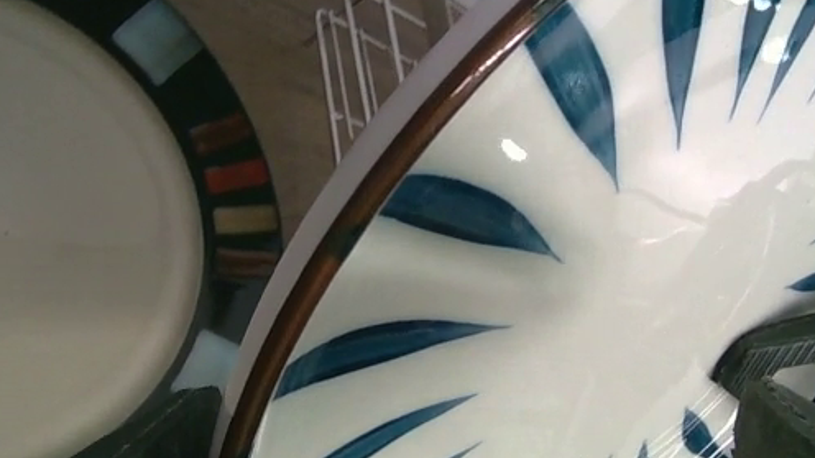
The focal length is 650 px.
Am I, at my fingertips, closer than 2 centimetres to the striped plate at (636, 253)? No.
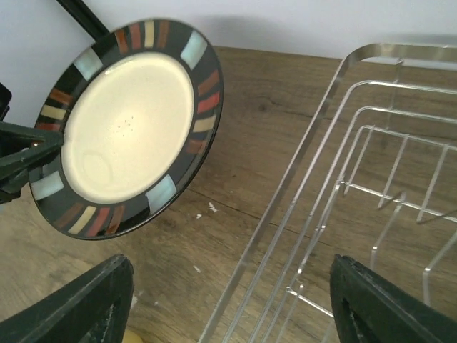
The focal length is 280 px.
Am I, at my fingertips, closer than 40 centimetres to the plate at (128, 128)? Yes.
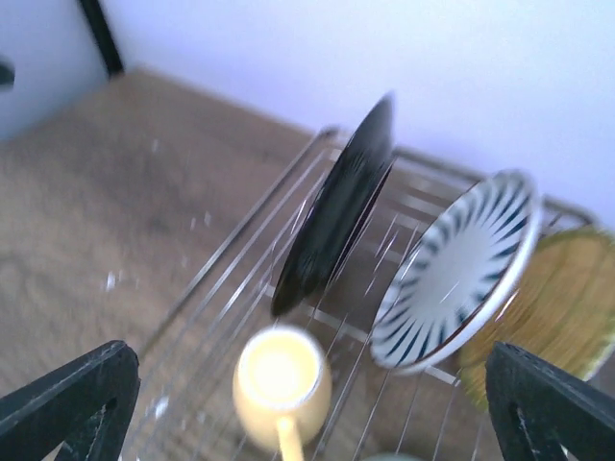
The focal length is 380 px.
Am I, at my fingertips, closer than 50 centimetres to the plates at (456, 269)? Yes.
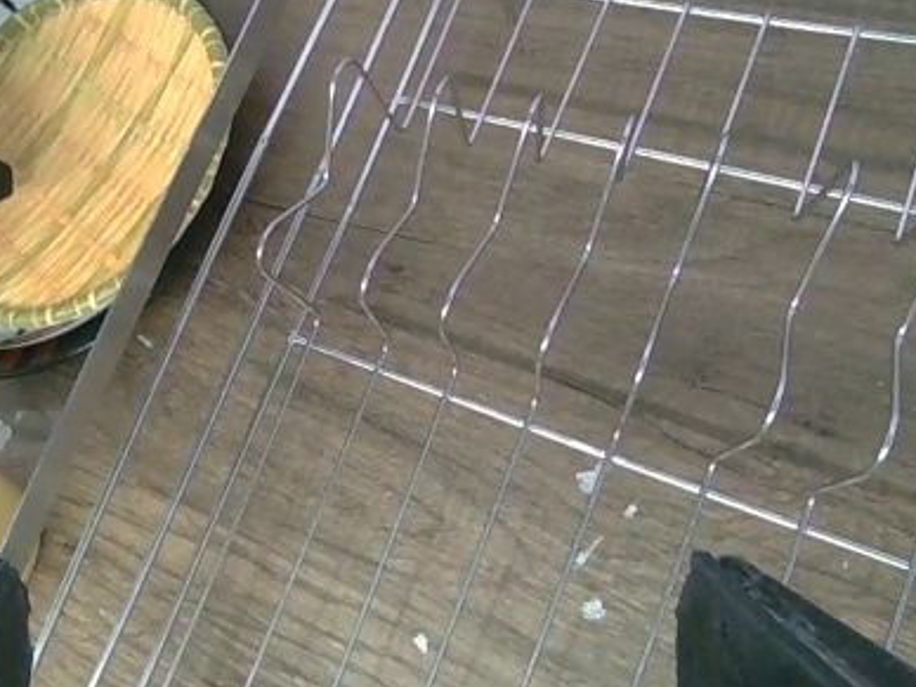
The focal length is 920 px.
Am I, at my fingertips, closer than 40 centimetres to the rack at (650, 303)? Yes.
